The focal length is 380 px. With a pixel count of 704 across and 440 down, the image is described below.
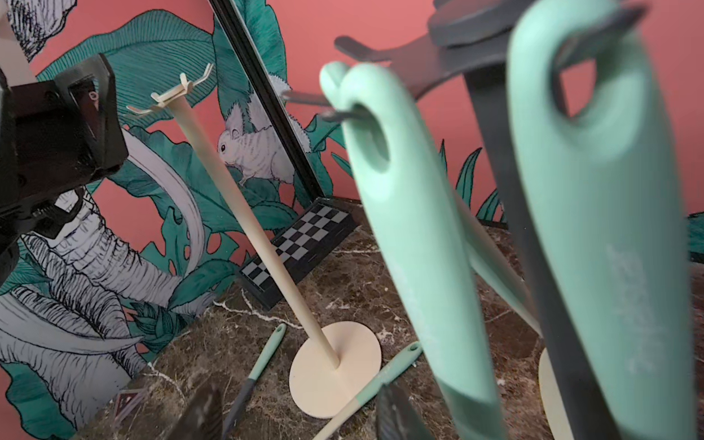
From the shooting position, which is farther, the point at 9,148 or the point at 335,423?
the point at 335,423

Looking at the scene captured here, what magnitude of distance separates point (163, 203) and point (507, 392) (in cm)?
65.6

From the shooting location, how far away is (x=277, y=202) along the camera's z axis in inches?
37.07

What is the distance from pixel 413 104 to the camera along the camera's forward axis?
0.223ft

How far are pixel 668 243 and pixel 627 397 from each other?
0.038 m

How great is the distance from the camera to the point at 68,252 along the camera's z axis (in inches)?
24.77

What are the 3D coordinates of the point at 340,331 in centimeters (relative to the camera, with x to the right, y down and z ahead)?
(-2.3, 15.7, 59.6)

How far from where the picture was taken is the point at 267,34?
2.482 ft

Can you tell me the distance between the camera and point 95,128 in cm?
22.7

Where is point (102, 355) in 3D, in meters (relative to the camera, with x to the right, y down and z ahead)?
(-0.492, 0.249, 0.699)

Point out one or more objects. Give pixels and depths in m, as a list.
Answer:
- beige rack [255, 236]: 0.426 m

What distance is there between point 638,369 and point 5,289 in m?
0.811

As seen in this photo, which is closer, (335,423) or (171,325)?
(335,423)

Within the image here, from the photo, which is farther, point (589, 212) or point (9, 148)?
point (9, 148)

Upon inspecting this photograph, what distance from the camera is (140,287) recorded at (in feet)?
2.398

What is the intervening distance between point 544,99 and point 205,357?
0.722 meters

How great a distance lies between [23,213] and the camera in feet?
0.825

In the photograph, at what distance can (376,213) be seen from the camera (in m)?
0.076
